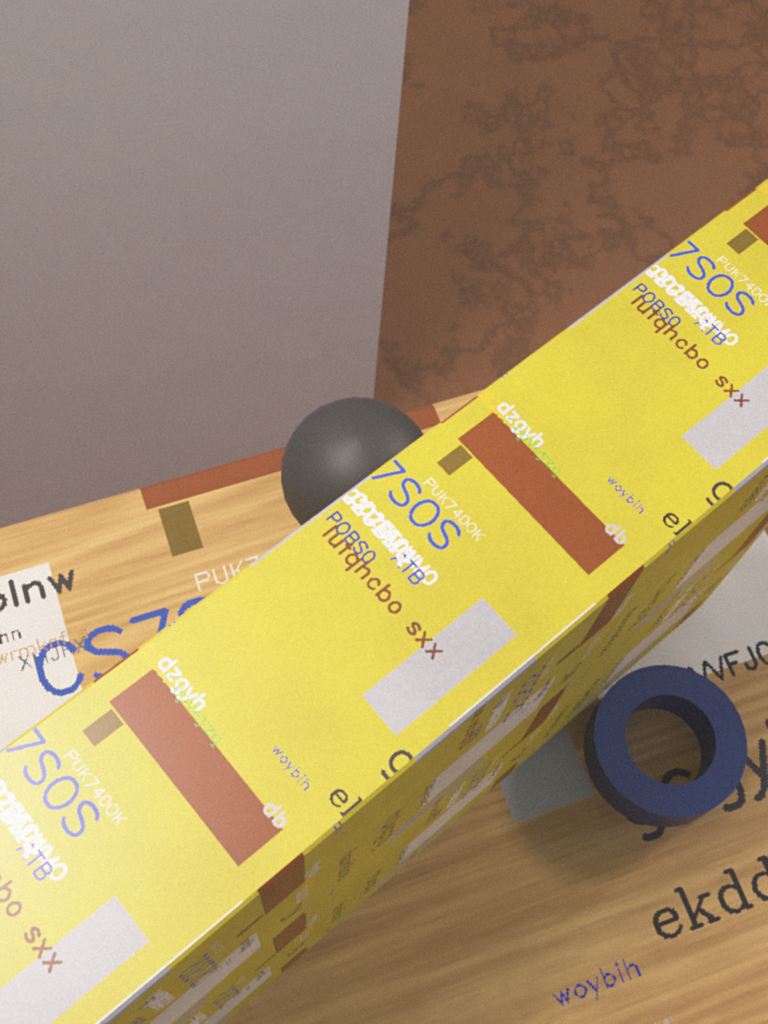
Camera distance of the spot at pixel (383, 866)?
About 0.383 meters.

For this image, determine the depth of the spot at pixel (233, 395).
About 1.119 meters.

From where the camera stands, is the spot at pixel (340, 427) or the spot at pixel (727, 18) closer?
The spot at pixel (340, 427).

